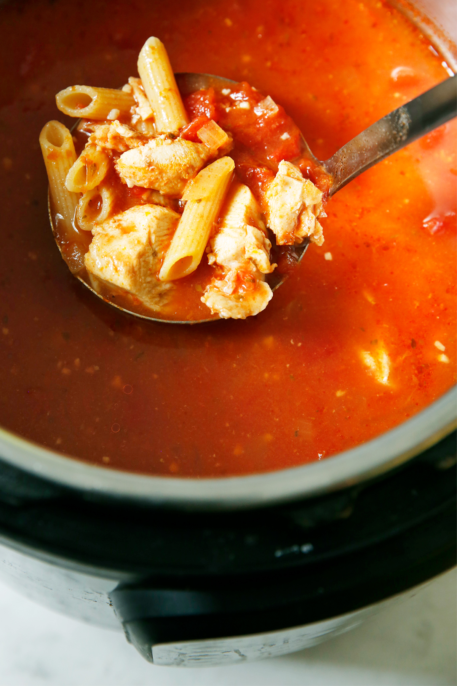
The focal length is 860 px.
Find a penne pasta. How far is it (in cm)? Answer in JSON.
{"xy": [197, 219], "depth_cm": 27.5}
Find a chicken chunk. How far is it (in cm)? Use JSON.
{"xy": [240, 259], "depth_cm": 27.9}
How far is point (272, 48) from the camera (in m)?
0.329
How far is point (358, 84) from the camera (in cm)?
32.7
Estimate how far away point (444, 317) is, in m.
0.302
